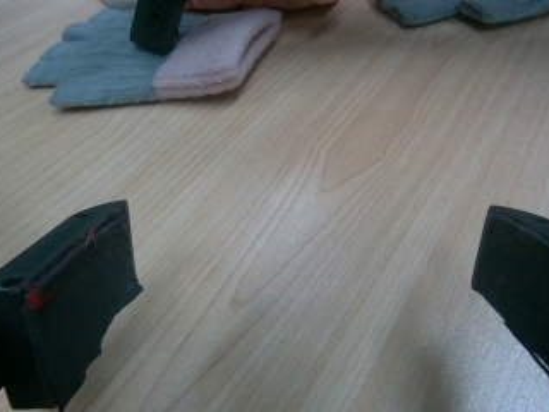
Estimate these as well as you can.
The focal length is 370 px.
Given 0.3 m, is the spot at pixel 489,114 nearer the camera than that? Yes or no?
Yes.
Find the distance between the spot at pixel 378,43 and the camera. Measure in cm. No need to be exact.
23
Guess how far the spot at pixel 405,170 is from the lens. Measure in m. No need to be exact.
0.16
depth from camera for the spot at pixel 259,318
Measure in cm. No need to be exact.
12
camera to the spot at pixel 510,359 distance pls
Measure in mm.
107
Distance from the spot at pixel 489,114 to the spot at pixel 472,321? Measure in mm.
107
